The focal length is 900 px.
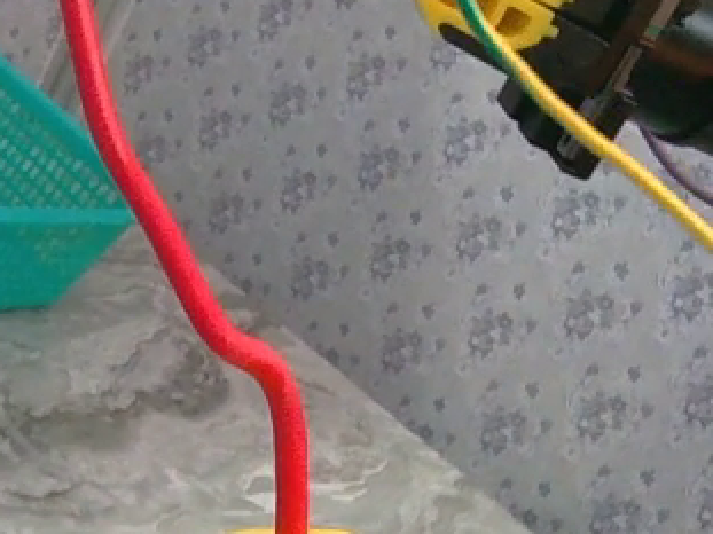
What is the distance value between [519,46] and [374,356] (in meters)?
0.569

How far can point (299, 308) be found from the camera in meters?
0.893

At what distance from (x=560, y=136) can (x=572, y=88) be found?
0.104 feet

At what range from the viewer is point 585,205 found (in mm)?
775

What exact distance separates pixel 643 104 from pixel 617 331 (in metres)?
0.461

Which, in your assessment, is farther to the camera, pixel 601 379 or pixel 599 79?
pixel 601 379

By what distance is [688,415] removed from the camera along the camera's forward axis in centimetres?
75.6

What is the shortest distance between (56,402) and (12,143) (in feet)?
0.790

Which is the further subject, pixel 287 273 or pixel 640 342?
pixel 287 273

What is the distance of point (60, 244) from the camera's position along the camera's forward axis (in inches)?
22.39

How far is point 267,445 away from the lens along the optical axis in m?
0.646

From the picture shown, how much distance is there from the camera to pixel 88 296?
2.239ft

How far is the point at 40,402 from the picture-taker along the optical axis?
0.542 meters

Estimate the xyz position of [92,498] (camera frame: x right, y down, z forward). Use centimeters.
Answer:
(-14.8, 13.0, 49.6)

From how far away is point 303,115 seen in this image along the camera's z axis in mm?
877

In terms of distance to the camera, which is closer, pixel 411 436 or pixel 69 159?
pixel 69 159

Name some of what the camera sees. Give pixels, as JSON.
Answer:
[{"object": "red cable", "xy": [115, 143]}]

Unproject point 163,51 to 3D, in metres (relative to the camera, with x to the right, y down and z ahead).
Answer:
(-0.205, -0.229, 0.937)
